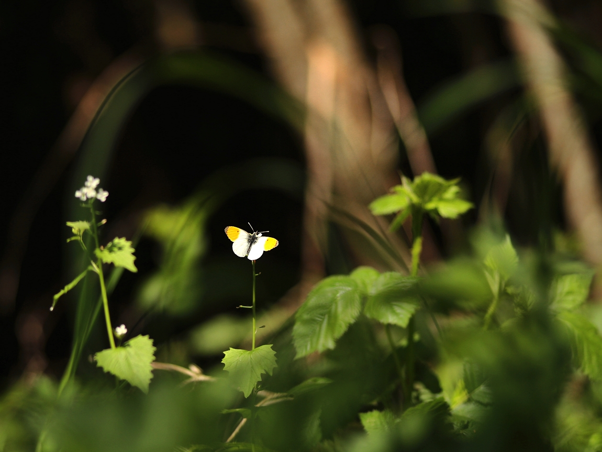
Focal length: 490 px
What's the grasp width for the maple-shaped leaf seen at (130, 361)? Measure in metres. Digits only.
0.043

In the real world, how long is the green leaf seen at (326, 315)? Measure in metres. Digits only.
0.069

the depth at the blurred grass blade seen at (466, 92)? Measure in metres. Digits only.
0.559

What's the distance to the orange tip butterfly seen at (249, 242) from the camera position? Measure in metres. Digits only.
0.353

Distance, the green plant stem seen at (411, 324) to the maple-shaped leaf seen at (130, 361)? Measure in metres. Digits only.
0.209

